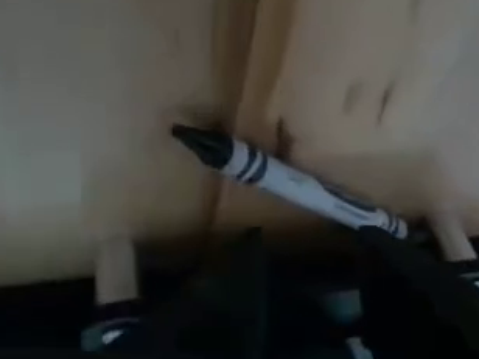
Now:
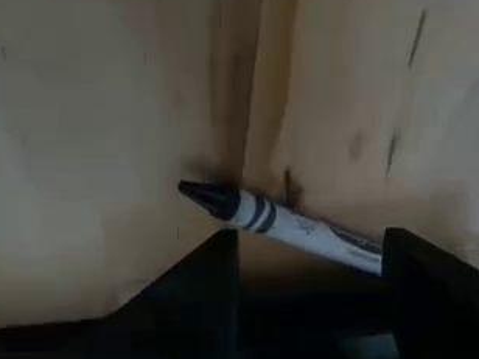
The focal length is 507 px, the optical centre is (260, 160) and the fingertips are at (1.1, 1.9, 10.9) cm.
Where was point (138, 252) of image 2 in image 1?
[121, 202]
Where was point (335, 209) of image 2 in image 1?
[324, 160]
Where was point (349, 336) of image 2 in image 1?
[327, 291]
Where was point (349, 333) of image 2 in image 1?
[328, 289]
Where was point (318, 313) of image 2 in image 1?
[296, 271]
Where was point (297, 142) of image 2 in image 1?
[294, 91]
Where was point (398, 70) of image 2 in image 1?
[398, 21]
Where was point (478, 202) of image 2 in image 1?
[455, 164]
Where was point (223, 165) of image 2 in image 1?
[217, 110]
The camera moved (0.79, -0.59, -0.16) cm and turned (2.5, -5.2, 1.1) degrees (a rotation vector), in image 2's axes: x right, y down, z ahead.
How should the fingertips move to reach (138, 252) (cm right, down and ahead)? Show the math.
In image 1: (121, 202)
Lens distortion: small
Corrected for the turn = (121, 202) rotated by (-2.5, 5.2, -1.1) degrees = (170, 225)
Shift in x = 170 − 138 = 32 px
Pixels from centre = 170 − 260 = -90 px
Depth = (focal length × move right − pixels from centre × move ahead) / shift = (507 × 0.79 − (-90) × (-0.16)) / 32 = (400.53 − 14.4) / 32 = 386.13 / 32 = 12.1 cm
Right of the camera = (x − centre x) × depth / focal length = (138 − 260) × 12.1 / 507 = -2.9 cm
Down from the camera = (y − centre y) × depth / focal length = (252 − 160) × 12.1 / 507 = 2.2 cm
Offset = (right, down, depth) − fingertips = (-2.9, 2.2, 12.1) − (1.1, 1.9, 10.9) = (-4.0, 0.3, 1.2) cm
Is that point where the fingertips would close? maybe
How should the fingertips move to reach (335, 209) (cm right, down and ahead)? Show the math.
In image 1: (324, 160)
Lens distortion: small
Corrected for the turn = (324, 160) rotated by (-2.5, 5.2, -1.1) degrees = (372, 181)
Shift in x = 372 − 335 = 37 px
Pixels from centre = 372 − 260 = 112 px
Depth = (focal length × move right − pixels from centre × move ahead) / shift = (507 × 0.79 − 112 × (-0.16)) / 37 = (400.53 − (-17.92)) / 37 = 418.45 / 37 = 11.3 cm
Right of the camera = (x − centre x) × depth / focal length = (335 − 260) × 11.3 / 507 = 1.7 cm
Down from the camera = (y − centre y) × depth / focal length = (209 − 160) × 11.3 / 507 = 1.1 cm
Offset = (right, down, depth) − fingertips = (1.7, 1.1, 11.3) − (1.1, 1.9, 10.9) = (0.6, -0.8, 0.4) cm
Is that point where the fingertips would close? maybe
